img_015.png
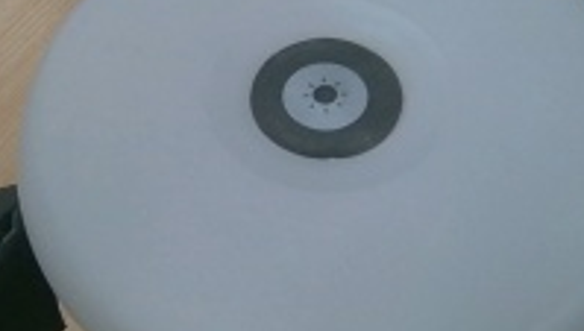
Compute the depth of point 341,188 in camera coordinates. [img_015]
2.7 inches

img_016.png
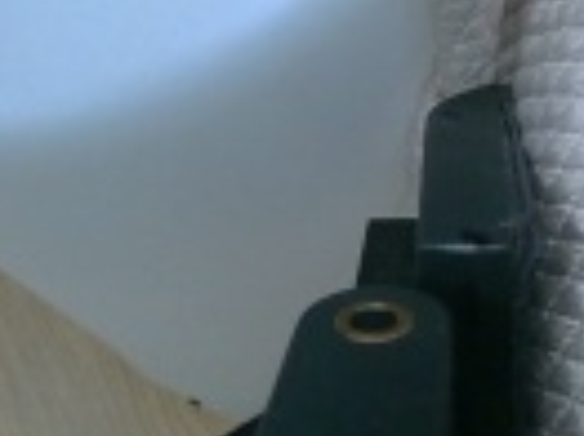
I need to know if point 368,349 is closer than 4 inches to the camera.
yes

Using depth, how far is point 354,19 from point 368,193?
0.7 inches

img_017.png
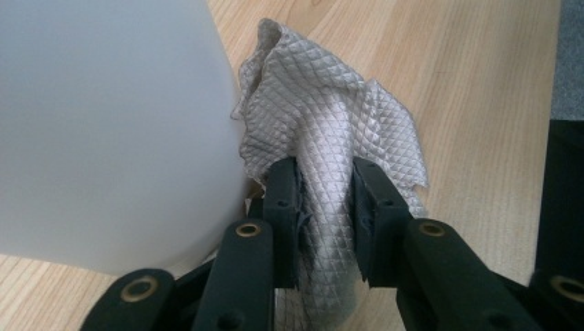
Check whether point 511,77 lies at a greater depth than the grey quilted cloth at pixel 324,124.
yes

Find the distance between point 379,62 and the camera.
6.3 inches

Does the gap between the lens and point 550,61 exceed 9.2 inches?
no

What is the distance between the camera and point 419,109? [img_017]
5.7 inches

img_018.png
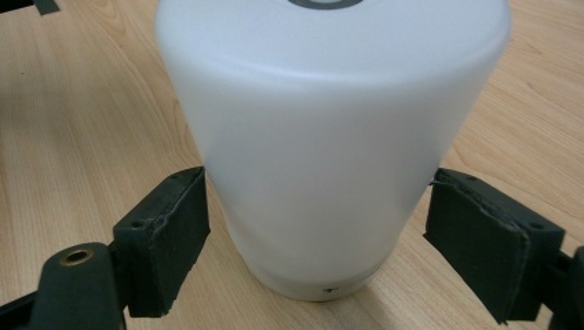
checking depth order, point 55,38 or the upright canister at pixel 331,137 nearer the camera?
the upright canister at pixel 331,137

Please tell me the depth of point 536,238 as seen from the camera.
2.4 inches

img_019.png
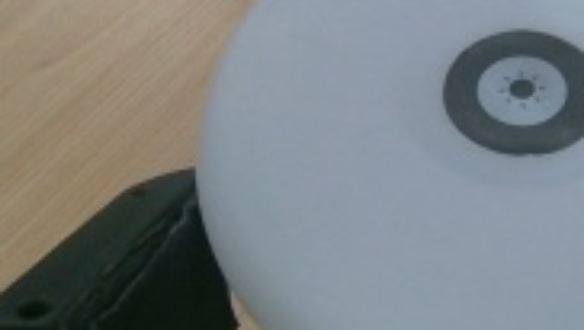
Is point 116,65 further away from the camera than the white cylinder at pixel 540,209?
yes

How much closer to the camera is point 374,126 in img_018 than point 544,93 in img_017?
3.3 inches

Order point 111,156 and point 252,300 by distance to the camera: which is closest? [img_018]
point 252,300

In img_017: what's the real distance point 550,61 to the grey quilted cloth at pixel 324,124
5.6 inches

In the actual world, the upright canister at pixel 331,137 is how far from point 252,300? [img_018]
4.3 inches

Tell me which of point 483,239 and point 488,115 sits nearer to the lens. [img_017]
point 483,239

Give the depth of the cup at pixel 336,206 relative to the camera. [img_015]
2.6 inches

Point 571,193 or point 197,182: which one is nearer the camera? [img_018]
point 197,182

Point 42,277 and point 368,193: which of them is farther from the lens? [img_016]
point 42,277

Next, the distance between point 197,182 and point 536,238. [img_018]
3.2 inches

